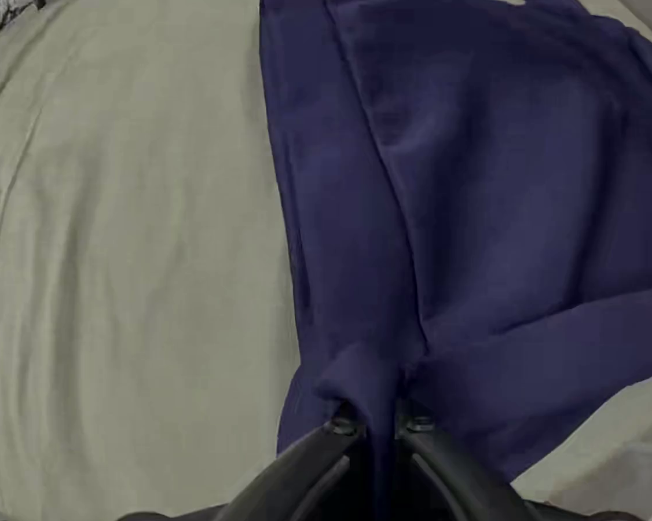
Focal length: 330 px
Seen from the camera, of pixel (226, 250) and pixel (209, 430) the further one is pixel (226, 250).
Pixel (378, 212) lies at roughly 15.6 centimetres from the camera.
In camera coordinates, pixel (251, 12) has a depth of 27.0 centimetres.
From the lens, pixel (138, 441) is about 14.0 centimetres away.
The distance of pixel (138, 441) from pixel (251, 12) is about 36.5 centimetres.
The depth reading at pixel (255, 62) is 23.2 centimetres.
